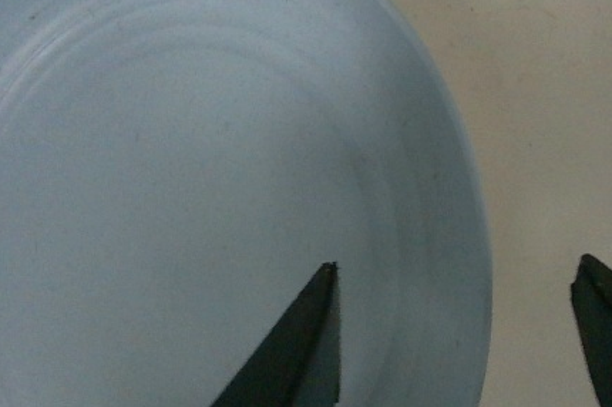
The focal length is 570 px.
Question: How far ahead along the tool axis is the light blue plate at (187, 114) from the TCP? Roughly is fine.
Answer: around 10 cm

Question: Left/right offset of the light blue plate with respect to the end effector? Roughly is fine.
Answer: 8 cm to the left

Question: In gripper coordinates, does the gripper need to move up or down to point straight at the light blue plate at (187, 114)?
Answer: down

